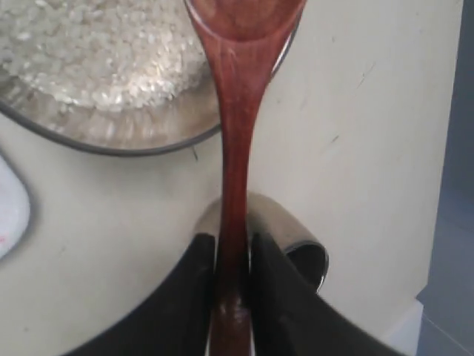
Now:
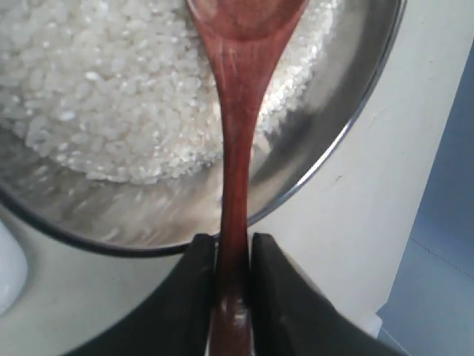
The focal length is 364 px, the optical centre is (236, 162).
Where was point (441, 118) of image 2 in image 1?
[444, 76]
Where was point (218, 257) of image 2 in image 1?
on the gripper
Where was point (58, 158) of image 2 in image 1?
[27, 78]
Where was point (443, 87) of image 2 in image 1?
[438, 43]
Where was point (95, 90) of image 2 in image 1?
[46, 15]
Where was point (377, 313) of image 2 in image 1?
[416, 297]
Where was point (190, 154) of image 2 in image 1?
[148, 84]
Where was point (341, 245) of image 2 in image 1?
[355, 214]
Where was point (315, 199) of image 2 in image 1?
[313, 160]
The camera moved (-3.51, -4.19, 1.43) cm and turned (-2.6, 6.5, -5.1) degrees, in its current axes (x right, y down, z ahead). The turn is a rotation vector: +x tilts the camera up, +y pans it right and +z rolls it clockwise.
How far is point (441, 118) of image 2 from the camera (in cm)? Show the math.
In image 1: (444, 76)
Lens distortion: small
Without the rotation = (444, 76) rotated by (2.6, -6.5, 5.1) degrees = (401, 80)
Parallax in x = 401 − 441 = -40 px
Pixels from centre = 401 − 236 = 165 px
Depth = (focal length × move right − pixels from centre × move ahead) / parallax = (364 × (-3.51) − 165 × 1.43) / (-40) = (-1277.64 − 235.95) / (-40) = -1513.59 / (-40) = 37.8 cm
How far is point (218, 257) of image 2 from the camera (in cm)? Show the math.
In image 1: it moves with the camera, so can't triangulate
Estimated depth ≈ 10.8 cm
